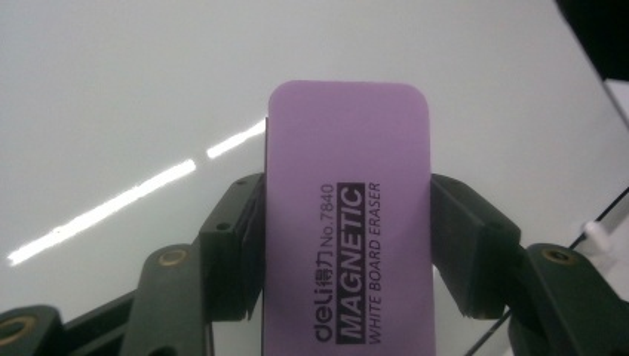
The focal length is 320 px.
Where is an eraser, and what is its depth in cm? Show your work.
Location: (347, 282)
Endpoints: (267, 218), (429, 218)
Size in the image = 429 − 267 = 162 px
True size ≈ 4.6 cm
Depth = focal length × true size ÷ size in the image = 320 × 4.6 ÷ 162 = 9.1 cm
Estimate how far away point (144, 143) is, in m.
0.146
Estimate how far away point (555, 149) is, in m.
0.230
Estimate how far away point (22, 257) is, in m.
0.125
